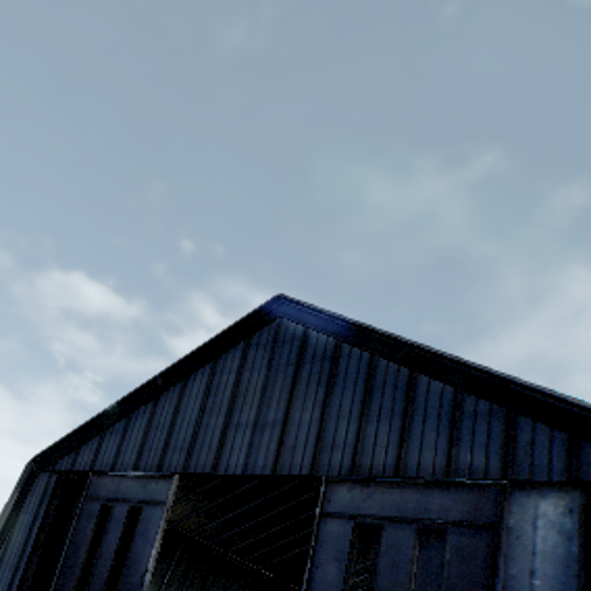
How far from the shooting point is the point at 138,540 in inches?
803

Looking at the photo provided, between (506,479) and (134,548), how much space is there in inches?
454

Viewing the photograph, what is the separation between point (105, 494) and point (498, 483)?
13495 mm

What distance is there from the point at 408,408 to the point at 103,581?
11.3 meters

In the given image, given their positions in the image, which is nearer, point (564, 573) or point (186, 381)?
point (564, 573)

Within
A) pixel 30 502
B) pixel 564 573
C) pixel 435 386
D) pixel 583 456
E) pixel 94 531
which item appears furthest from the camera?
pixel 30 502

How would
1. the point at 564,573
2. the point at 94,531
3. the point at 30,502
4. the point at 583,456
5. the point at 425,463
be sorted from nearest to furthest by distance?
the point at 564,573
the point at 583,456
the point at 425,463
the point at 94,531
the point at 30,502

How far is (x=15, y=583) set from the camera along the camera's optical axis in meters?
22.8

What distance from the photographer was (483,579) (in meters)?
14.5

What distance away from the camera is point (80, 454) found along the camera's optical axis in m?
24.9

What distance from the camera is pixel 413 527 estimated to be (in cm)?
1592

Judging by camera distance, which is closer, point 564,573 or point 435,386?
point 564,573

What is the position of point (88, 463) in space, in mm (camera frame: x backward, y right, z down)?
(-24321, -8047, 6717)

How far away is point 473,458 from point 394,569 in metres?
3.16

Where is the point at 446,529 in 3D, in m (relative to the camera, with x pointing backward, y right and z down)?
(-15.51, 3.26, 5.44)

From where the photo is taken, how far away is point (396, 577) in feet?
50.6

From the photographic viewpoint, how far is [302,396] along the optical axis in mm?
20294

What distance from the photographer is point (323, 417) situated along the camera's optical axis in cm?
1943

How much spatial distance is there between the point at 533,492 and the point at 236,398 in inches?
379

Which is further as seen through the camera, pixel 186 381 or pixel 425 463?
pixel 186 381

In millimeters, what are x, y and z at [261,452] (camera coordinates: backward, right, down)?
(-19914, -1123, 4937)

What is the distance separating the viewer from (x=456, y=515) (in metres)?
15.6

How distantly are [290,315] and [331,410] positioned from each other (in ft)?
14.2
